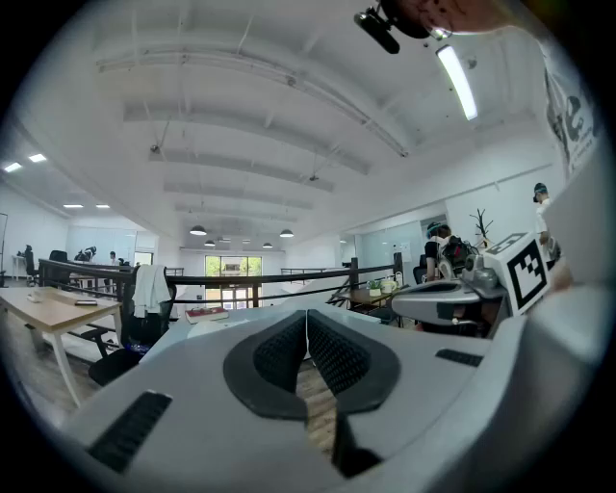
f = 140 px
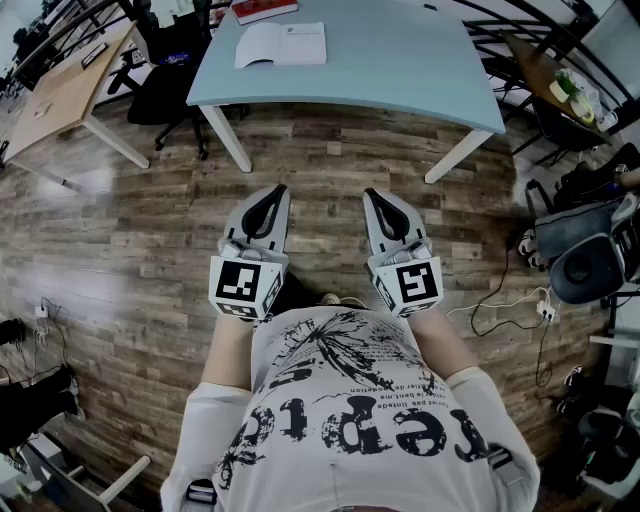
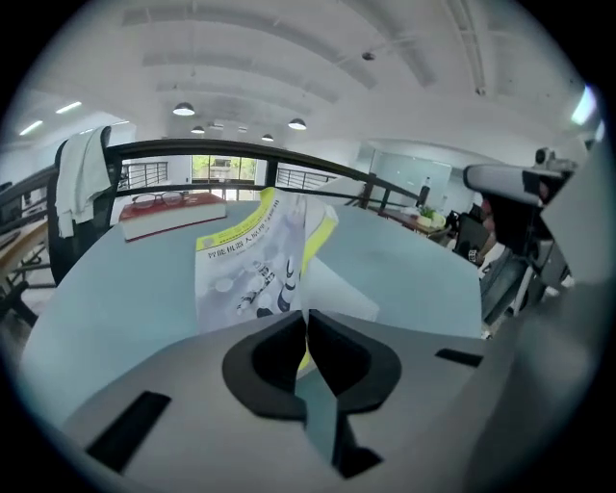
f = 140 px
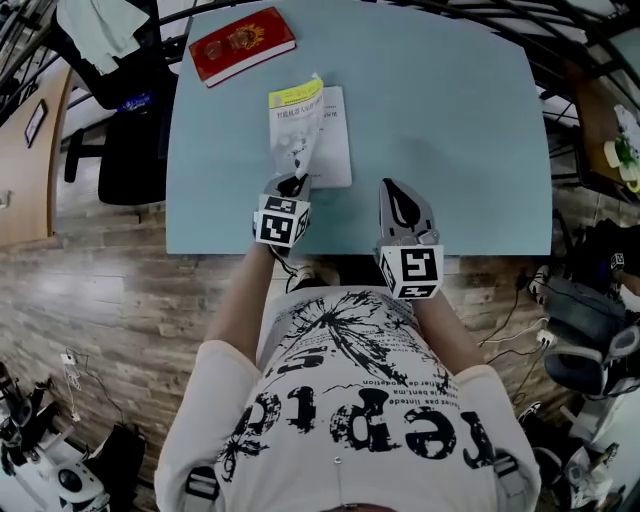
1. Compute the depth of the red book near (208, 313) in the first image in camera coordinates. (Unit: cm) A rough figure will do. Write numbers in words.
eighty-two centimetres
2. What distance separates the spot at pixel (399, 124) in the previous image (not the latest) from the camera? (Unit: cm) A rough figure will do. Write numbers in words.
two hundred fifty centimetres
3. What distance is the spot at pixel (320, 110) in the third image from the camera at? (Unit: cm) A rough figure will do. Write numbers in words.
four hundred thirteen centimetres
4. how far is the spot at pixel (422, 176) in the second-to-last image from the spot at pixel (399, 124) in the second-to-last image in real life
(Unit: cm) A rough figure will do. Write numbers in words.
two hundred six centimetres
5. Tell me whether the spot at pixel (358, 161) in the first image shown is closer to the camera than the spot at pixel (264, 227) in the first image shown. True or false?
true
